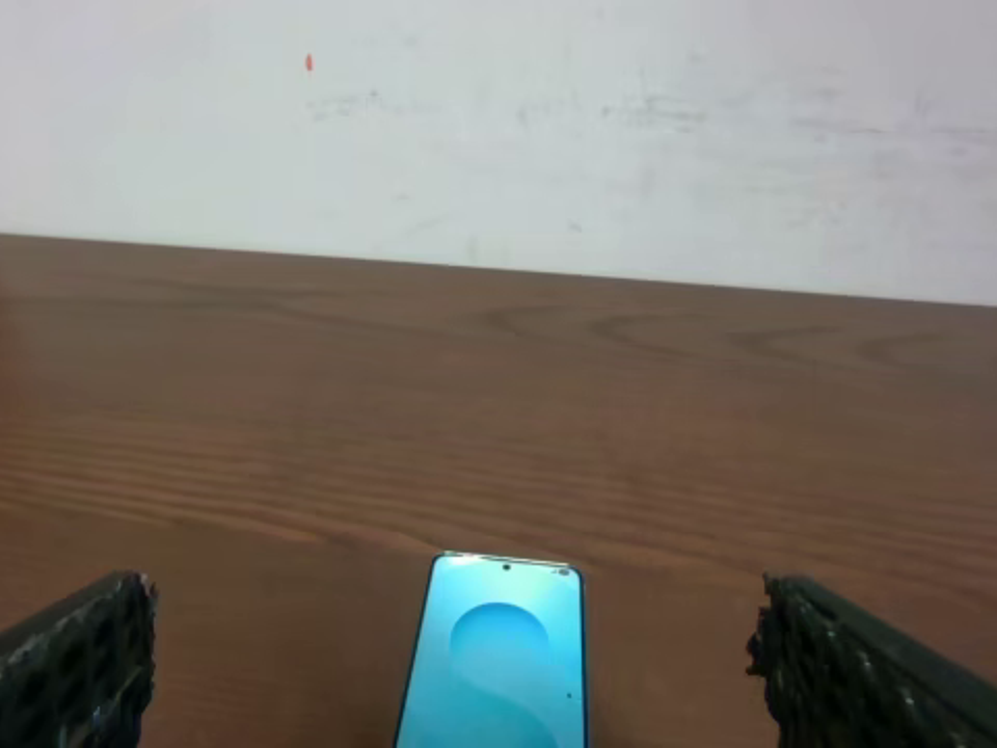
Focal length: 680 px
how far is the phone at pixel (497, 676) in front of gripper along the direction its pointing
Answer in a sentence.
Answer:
The along-axis distance from the fingertips to the phone at pixel (497, 676) works out to 11.4 cm.
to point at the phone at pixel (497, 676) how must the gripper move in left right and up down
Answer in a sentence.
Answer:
To face the phone at pixel (497, 676) head-on, the hand should translate 1.8 cm right and 15.0 cm down.
